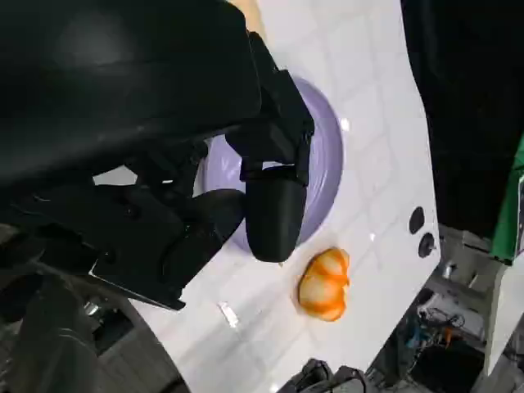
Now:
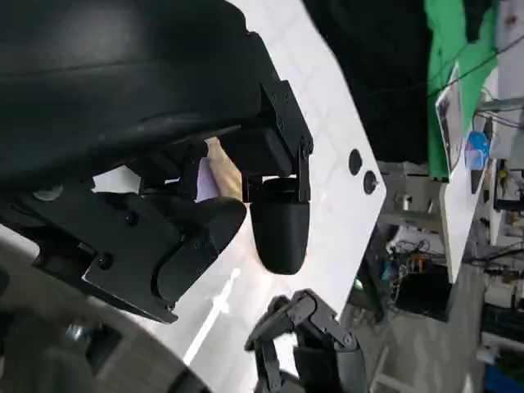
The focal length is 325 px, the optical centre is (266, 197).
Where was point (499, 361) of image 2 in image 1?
out of view
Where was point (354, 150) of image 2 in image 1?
[419, 208]
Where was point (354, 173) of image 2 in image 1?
[412, 233]
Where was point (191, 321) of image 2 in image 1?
[210, 349]
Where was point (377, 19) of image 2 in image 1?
[475, 78]
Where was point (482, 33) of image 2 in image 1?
out of view
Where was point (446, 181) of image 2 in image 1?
[508, 264]
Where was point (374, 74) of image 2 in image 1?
[456, 133]
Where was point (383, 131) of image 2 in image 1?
[450, 193]
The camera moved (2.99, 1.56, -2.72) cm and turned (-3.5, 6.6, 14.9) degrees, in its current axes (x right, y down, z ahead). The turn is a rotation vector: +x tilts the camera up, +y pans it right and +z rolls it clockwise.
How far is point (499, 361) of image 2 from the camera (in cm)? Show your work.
Same point in image 1: out of view, so can't triangulate
Depth by eye ≈ 368.0 cm
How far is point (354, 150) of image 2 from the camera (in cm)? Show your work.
Same point in image 1: (419, 208)
Lens distortion: small
Corrected for the turn = (419, 208) rotated by (3.5, -6.6, -14.9) degrees = (372, 155)
Disparity in x = 372 − 354 = 18 px
Pixels from centre = 372 − 266 = 106 px
Depth = (focal length × move right − pixels from centre × move ahead) ÷ disparity = (325 × 2.99 − 106 × (-2.72)) ÷ 18 = (971.75 − (-288.32)) ÷ 18 = 1260.07 ÷ 18 = 70.0 cm
